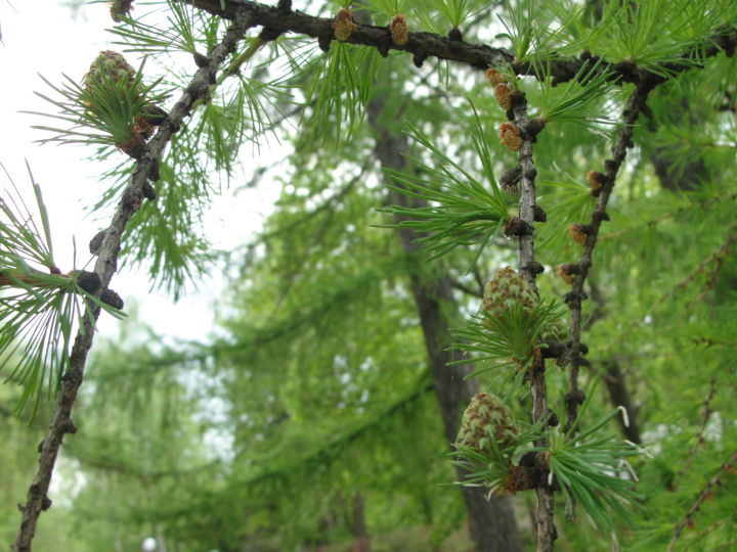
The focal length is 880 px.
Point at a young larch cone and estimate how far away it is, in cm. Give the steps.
Pixel: (486, 424)
Edge pixels: (461, 423), (516, 425)
Size in pixels = √((516 − 461)² + (425 − 423)²) = 55 px
True size ≈ 1.5 cm
Distance from the camera = focal length × true size / size in pixels = 880 × 1.5 / 55 = 24.0 cm
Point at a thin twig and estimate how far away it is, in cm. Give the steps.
Pixel: (593, 236)
Edge pixels: (565, 429), (645, 74)
Size in pixels = √((645 − 565)² + (429 − 74)²) = 364 px
True size ≈ 12.8 cm
Distance from the camera = focal length × true size / size in pixels = 880 × 12.8 / 364 = 30.9 cm
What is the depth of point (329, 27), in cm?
28.7
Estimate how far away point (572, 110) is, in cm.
28.0
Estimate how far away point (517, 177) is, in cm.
26.6
